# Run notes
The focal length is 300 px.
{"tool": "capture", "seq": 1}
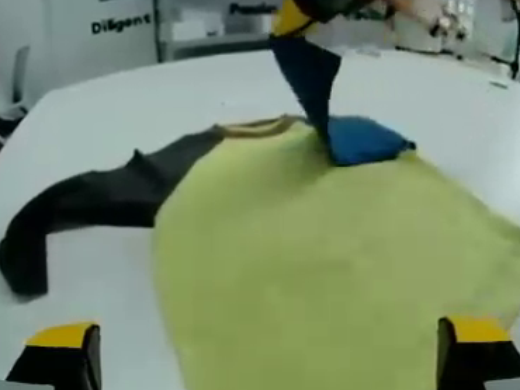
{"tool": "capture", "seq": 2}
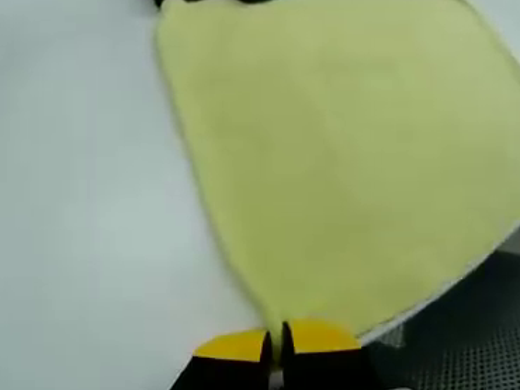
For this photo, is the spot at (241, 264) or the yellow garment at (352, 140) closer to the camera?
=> the spot at (241, 264)
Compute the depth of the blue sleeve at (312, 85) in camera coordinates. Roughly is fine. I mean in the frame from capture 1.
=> 29cm
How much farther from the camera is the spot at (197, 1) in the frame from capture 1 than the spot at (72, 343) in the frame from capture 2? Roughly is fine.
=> 214cm
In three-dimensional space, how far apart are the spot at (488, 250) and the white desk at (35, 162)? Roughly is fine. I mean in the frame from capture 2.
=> 28cm
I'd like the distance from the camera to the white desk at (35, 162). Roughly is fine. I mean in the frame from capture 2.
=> 14cm
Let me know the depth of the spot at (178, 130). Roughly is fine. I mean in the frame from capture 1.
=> 46cm
